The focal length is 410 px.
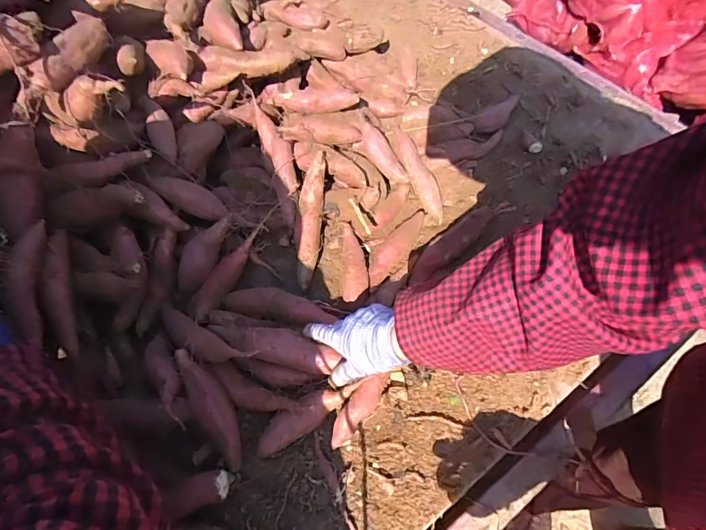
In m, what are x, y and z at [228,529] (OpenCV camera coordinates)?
(-0.147, 0.312, 0.487)

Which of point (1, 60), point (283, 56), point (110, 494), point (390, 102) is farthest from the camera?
point (390, 102)

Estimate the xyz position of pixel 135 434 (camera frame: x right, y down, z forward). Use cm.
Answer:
(-26.2, 20.3, 49.6)

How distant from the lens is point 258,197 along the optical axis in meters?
0.685

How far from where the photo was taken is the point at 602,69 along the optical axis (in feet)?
6.466

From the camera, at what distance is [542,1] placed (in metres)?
2.079

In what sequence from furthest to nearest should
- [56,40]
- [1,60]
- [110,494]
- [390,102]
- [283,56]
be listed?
[390,102], [283,56], [56,40], [1,60], [110,494]

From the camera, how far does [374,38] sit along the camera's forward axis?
2.789 feet

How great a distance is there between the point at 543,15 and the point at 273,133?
83.50 inches

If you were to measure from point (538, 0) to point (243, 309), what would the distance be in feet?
7.573

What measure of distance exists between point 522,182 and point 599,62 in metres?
1.704

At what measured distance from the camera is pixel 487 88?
2.824ft

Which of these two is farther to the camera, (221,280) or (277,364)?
(221,280)

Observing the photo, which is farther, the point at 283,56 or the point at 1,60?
the point at 283,56

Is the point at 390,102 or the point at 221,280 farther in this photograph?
the point at 390,102

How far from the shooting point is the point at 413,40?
963mm

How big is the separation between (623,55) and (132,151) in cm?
210.7

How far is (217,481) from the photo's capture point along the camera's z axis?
0.466 m

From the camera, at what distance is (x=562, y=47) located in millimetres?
2058

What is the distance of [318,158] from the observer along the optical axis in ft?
2.085

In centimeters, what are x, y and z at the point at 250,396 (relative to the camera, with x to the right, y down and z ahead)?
(-13.1, 16.9, 52.8)

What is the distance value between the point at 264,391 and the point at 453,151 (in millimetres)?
512

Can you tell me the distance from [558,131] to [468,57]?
28.2 cm
